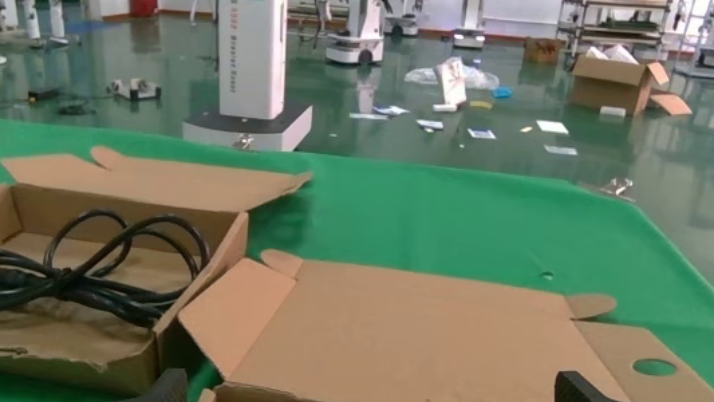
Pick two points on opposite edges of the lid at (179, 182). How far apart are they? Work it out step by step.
True span ~ 30.8 cm
Endpoints: (2, 160), (283, 195)
Span in pixels = sqrt((283 - 2)**2 + (195 - 160)**2) = 283 px
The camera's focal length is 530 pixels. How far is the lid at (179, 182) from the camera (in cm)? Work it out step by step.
Depth = focal length * true span / span in pixels = 530 * 30.8 / 283 = 57.7 cm
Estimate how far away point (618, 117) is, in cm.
413.7
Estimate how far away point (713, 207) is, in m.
2.60
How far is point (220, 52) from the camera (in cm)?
251.6
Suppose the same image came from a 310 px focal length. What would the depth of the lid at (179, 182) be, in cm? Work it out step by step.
Depth = focal length * true span / span in pixels = 310 * 30.8 / 283 = 33.7 cm
